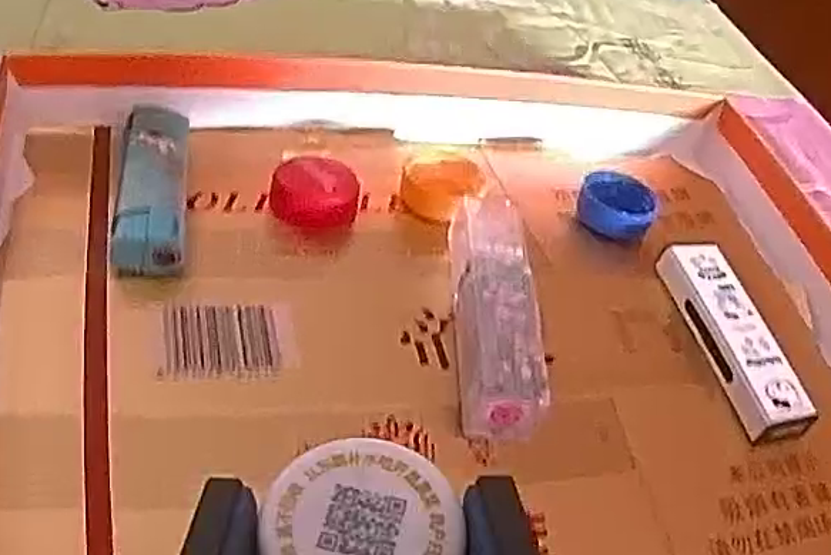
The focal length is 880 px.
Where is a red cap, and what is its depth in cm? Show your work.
Position in the image: (310, 193)
Edges: (267, 193), (361, 193)
Size in pixels = 361 − 267 = 94 px
Actual size ≈ 3.1 cm
Distance = focal length × actual size ÷ size in pixels = 880 × 3.1 ÷ 94 = 29.0 cm
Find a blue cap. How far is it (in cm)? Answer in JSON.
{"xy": [615, 204], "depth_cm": 32.2}
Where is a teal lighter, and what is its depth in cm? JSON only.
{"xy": [147, 209], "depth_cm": 25.9}
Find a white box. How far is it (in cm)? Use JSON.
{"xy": [734, 340], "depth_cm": 27.0}
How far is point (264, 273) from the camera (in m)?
0.267
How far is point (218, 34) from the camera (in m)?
0.385
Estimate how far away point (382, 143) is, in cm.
33.5
